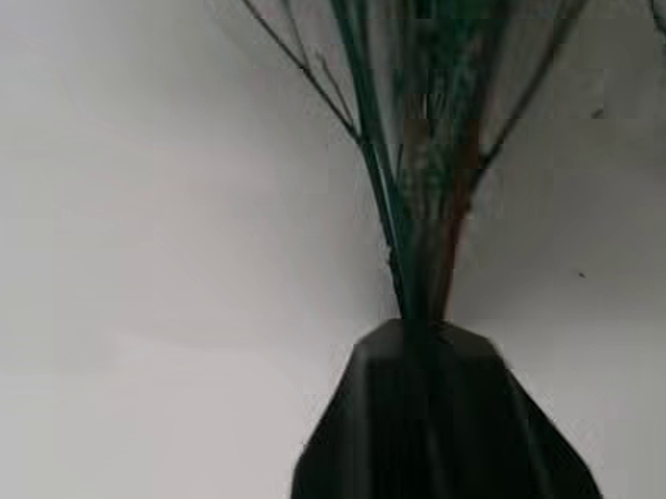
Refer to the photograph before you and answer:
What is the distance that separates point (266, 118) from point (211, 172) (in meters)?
0.014

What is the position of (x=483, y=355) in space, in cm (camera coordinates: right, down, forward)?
(2.1, 1.5, 8.2)

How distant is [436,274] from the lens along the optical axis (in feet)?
0.293

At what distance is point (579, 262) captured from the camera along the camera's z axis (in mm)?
104

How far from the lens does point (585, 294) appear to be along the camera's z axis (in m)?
0.104

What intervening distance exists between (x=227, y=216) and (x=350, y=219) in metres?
0.021

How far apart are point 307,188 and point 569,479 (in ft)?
0.196

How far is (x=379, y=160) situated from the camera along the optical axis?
88 mm

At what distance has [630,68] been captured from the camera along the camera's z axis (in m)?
0.098

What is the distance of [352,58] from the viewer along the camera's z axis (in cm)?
8.5

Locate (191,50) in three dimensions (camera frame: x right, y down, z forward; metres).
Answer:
(-0.021, -0.030, 0.097)

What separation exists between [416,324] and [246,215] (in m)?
0.036

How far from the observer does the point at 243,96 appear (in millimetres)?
99

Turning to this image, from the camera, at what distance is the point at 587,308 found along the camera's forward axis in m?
0.104

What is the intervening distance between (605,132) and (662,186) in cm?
1.4

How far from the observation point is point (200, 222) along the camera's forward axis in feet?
0.357

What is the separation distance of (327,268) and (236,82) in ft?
0.110

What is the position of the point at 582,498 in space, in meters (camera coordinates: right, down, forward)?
(0.027, 0.027, 0.065)
